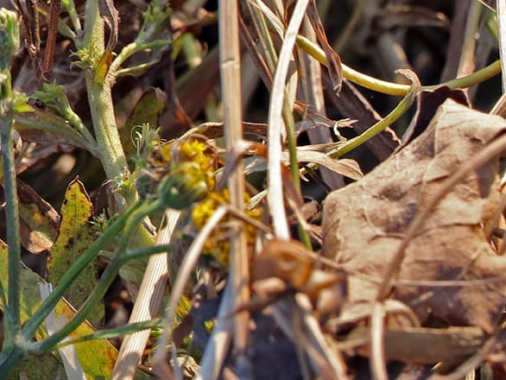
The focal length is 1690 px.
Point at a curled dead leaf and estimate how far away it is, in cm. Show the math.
Pixel: (426, 229)
Opposite edges: (403, 304), (465, 107)
Span in the image = √((465 − 403)² + (304 − 107)²) = 207 px
Real span ≈ 2.5 cm
Depth = focal length × real span / span in the image = 1690 × 2.5 / 207 = 20.4 cm
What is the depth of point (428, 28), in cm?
27.4
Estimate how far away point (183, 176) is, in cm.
19.3
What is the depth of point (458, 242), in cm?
20.0
